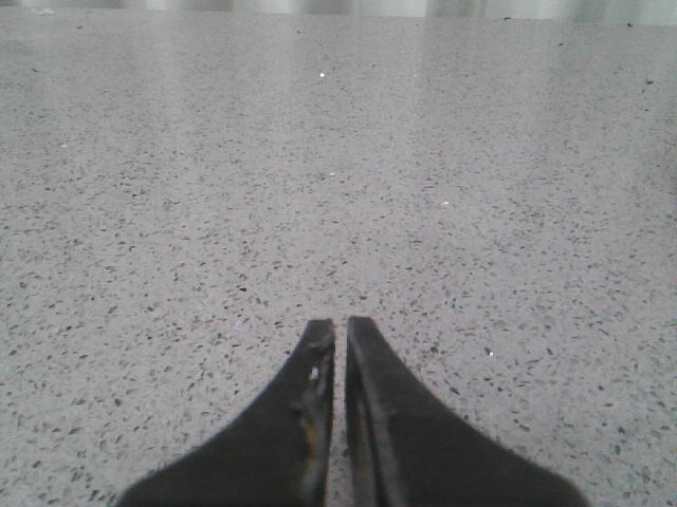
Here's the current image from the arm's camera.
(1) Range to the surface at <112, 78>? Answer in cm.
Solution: about 40.2 cm
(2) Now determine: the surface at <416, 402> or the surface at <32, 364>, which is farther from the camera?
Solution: the surface at <32, 364>
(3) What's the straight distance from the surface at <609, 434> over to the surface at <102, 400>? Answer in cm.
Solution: about 14.8 cm
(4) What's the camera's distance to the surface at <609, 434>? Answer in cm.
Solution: about 15.0 cm
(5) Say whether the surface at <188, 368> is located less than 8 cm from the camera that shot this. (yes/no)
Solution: no
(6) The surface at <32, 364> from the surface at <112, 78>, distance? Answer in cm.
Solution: about 29.3 cm
